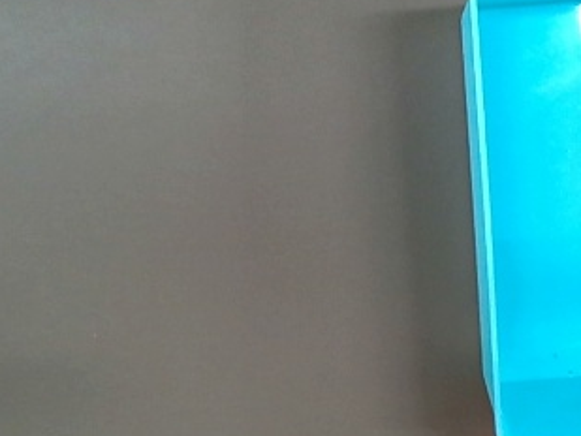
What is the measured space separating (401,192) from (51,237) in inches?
10.94

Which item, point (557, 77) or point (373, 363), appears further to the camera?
point (373, 363)

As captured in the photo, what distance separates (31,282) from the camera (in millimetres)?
596

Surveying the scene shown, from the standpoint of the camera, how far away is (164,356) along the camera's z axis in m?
0.596

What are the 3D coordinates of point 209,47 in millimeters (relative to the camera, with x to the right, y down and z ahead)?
(-61, -130, 560)

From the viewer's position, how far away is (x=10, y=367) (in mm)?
607

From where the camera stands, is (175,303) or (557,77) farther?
(175,303)

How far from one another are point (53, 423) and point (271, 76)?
33.4 centimetres

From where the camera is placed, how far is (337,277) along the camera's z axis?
0.576 metres

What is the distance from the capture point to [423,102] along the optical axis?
55.2 centimetres

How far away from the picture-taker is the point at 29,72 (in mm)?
574

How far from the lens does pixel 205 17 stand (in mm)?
558

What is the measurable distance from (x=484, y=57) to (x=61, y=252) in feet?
1.195

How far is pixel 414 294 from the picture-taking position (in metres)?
0.573

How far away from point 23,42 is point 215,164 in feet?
0.568

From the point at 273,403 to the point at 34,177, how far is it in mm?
260

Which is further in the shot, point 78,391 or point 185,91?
point 78,391

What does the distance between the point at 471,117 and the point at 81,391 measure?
1.242 feet

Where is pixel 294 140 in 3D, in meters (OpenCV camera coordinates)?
(0.004, -0.060, 0.564)

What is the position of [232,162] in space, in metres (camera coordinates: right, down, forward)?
(-0.044, -0.043, 0.570)

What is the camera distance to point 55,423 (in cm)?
61.1
